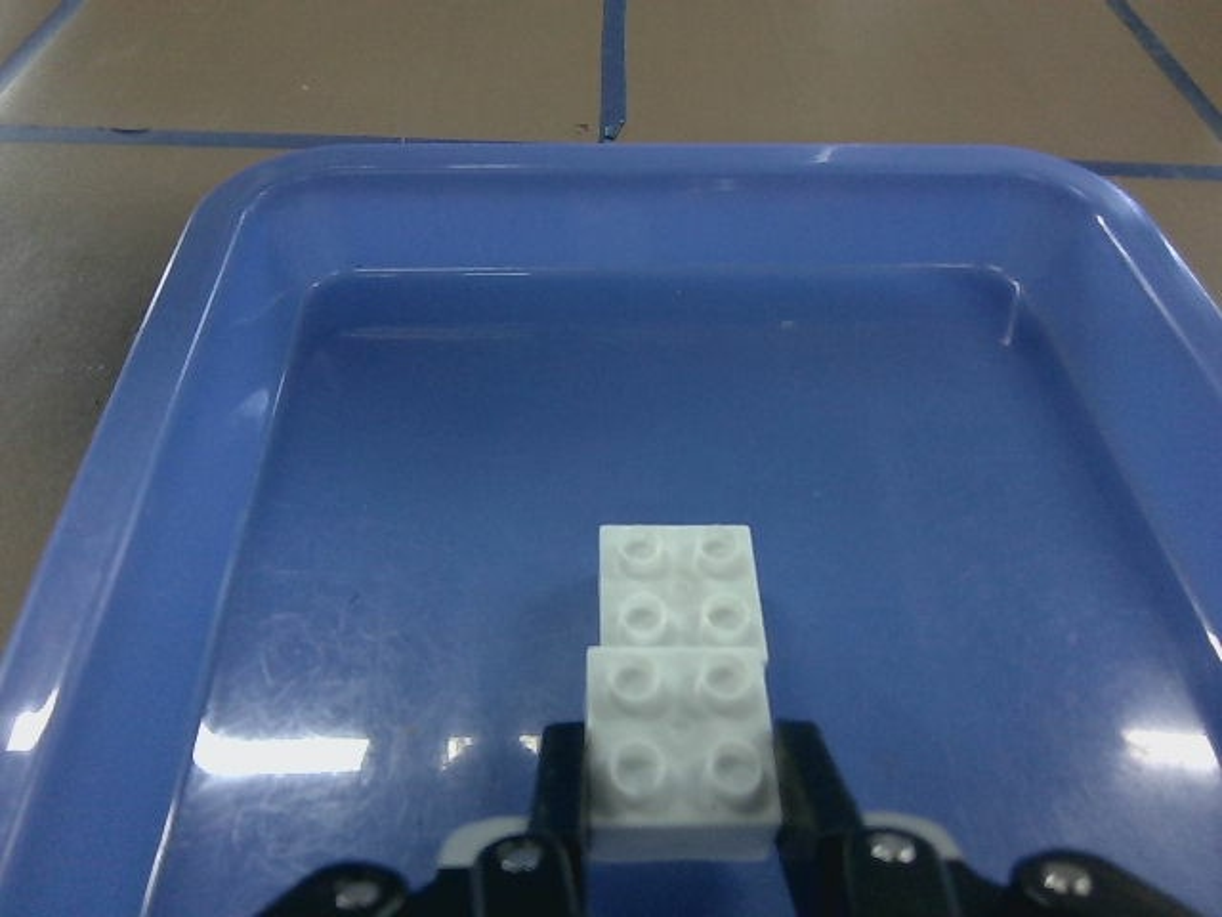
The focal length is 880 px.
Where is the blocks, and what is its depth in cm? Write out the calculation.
Pixel: (678, 612)
Edge pixels: (600, 592), (758, 592)
Size in the image = 758 - 600 = 158 px
Real size ≈ 3.2 cm
Distance from the camera = focal length × real size / size in the image = 880 × 3.2 / 158 = 17.8 cm
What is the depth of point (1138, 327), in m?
0.228
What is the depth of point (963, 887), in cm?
10.6
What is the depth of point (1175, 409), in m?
0.213
